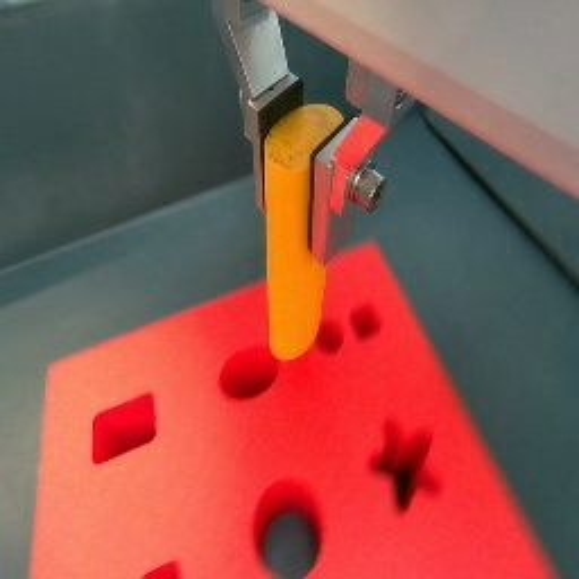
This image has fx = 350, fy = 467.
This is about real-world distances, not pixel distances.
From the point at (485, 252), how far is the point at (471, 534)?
21.2 cm
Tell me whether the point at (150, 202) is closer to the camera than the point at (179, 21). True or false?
false
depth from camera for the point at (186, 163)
35.1 cm
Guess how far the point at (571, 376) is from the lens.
25.9 cm
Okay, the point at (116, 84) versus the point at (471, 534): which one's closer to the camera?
the point at (471, 534)
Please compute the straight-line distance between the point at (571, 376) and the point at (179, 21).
37.7 cm
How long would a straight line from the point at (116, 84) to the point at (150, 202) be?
8.5 cm
